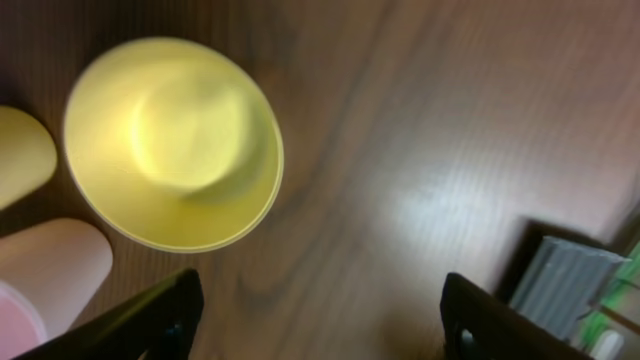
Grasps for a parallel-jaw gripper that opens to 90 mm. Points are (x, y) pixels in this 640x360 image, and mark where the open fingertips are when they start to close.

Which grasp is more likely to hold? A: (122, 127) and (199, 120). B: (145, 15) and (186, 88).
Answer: B

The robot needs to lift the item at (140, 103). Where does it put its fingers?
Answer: [[166, 172], [183, 259]]

